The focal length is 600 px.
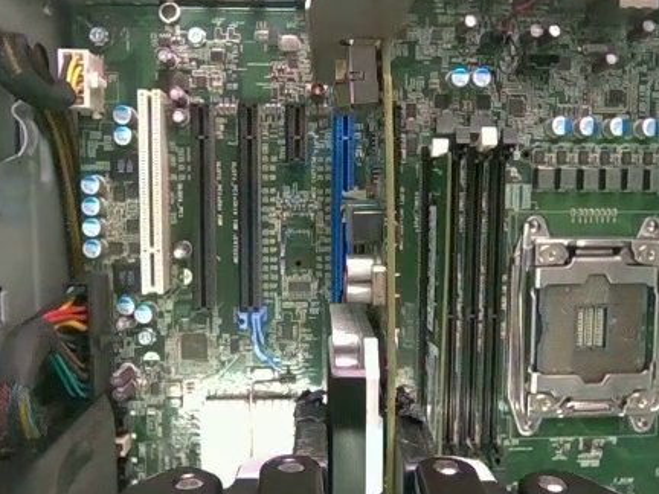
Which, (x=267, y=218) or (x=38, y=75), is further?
(x=267, y=218)

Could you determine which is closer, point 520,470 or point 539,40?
point 539,40

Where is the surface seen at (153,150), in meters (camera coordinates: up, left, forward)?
(0.041, 0.074, 0.251)

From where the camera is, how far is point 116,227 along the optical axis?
0.862 feet

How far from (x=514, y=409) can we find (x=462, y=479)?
0.191 meters

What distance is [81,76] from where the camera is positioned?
234 millimetres

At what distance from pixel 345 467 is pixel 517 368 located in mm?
168

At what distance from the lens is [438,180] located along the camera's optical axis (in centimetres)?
24.9

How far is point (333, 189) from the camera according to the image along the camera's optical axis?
26.7cm

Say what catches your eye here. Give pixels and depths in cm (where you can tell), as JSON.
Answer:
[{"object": "gpu", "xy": [350, 381]}, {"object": "motherboard", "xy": [604, 61], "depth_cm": 25.8}, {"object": "empty processor socket", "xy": [589, 320], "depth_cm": 27.7}]

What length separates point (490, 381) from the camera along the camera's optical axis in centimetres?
27.8

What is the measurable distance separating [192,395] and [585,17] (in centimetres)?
24.5

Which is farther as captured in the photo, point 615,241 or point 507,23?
point 615,241

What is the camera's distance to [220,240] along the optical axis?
26.7 cm

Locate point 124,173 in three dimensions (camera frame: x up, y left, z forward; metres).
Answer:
(0.032, 0.089, 0.260)

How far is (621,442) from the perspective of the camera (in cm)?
28.7

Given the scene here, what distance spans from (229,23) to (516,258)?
0.165m

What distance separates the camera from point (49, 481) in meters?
0.191
